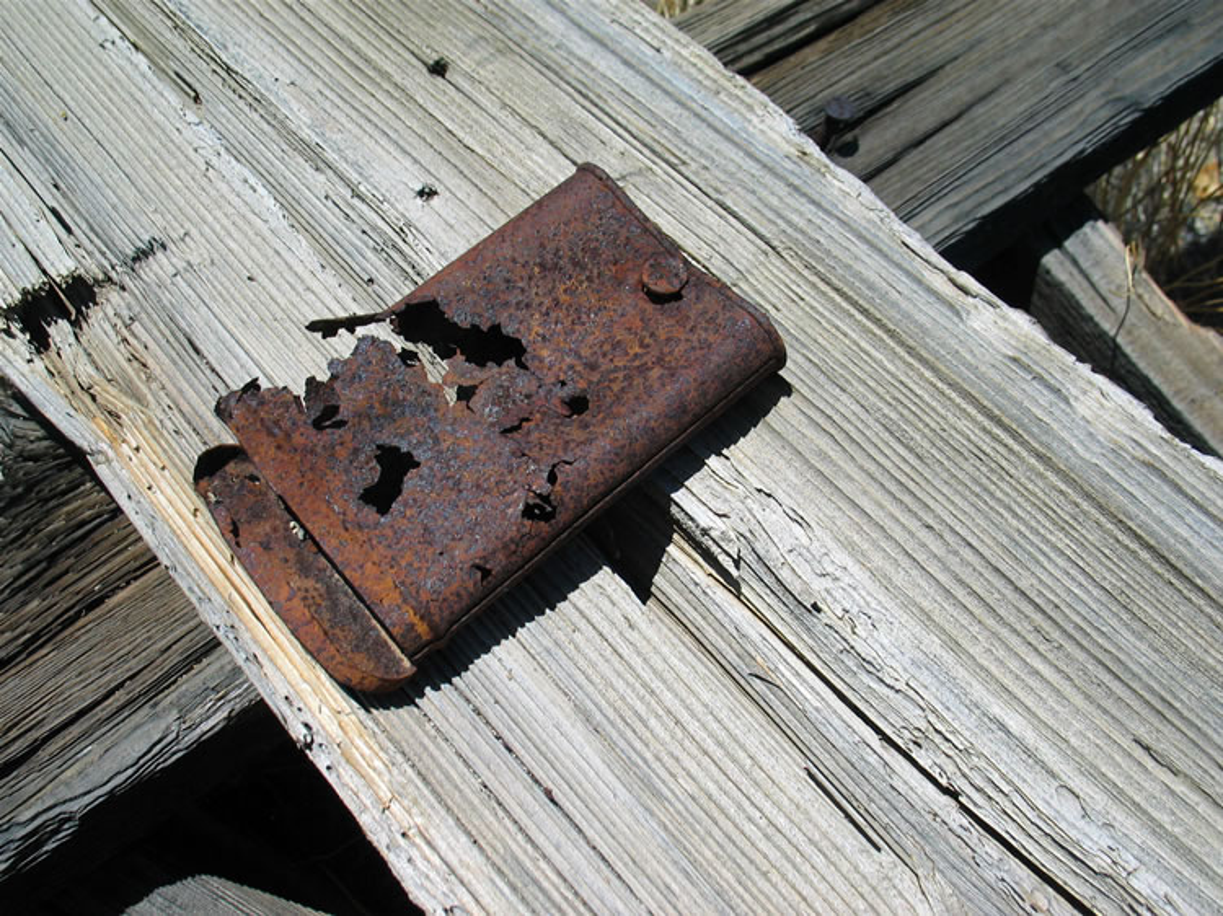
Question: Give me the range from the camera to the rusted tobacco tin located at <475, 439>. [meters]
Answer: around 0.252 m

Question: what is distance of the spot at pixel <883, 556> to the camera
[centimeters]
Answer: around 25.5 cm

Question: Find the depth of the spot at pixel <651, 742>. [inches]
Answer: around 9.8 in

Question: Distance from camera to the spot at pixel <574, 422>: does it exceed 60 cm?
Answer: no

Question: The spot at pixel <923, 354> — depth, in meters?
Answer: around 0.272 m

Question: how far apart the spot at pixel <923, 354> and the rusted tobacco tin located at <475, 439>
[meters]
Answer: around 0.094 m

